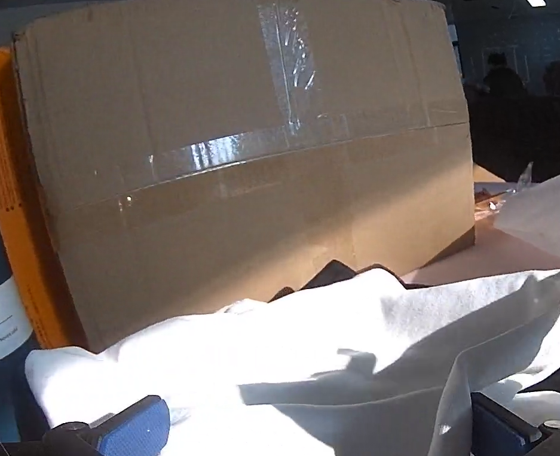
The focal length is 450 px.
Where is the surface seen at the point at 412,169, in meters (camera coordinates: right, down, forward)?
(0.138, -0.064, 0.455)

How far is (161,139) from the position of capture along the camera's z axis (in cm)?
32.8

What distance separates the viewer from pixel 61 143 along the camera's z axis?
0.955 feet

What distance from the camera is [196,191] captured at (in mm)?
345

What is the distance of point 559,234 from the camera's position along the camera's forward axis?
1.154 feet

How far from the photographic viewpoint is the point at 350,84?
40.8 centimetres

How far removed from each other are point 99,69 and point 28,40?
0.062 m

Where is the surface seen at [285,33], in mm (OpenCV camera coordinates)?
(2, -174, 372)

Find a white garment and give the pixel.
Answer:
[344,356]

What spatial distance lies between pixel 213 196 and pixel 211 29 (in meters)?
0.139

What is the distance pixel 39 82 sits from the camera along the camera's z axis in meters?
0.279

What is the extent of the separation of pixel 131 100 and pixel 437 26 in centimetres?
35.3

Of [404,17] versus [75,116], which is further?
[404,17]

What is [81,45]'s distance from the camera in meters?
0.291

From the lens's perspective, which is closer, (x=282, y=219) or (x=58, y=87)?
(x=58, y=87)

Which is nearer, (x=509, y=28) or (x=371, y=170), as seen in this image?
(x=371, y=170)

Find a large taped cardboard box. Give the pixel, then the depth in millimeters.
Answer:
(248, 147), 364 millimeters

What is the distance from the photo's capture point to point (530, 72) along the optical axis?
5.000 meters

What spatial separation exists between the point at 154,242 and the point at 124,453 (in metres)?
0.239
